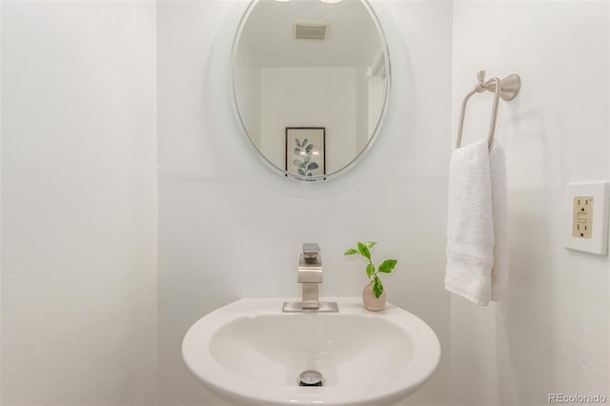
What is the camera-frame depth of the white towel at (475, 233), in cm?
64.2
